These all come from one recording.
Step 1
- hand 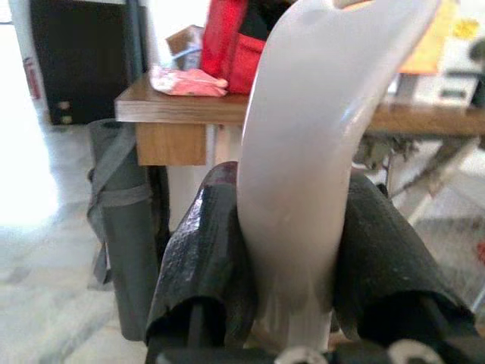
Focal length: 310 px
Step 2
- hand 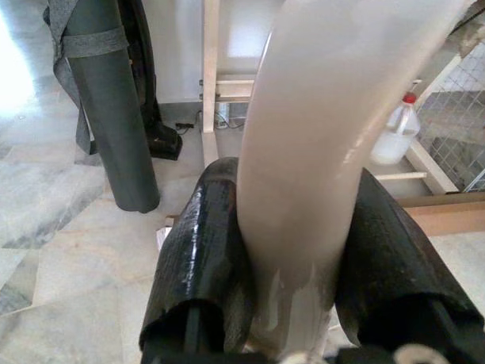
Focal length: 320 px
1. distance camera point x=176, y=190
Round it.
The depth is 103 centimeters.
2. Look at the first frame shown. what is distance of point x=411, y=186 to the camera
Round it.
Somewhere near 111 centimeters.
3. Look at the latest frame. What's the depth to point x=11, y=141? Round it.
Maybe 113 centimeters.
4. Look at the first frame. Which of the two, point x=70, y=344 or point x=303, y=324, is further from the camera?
Point x=70, y=344 is deeper.
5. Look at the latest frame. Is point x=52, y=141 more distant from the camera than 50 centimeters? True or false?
true
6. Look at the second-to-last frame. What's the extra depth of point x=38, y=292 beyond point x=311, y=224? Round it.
101 centimeters, approximately.
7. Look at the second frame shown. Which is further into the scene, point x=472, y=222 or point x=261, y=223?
point x=472, y=222
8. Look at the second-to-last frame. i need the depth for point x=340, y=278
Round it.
Looks like 6 centimeters.
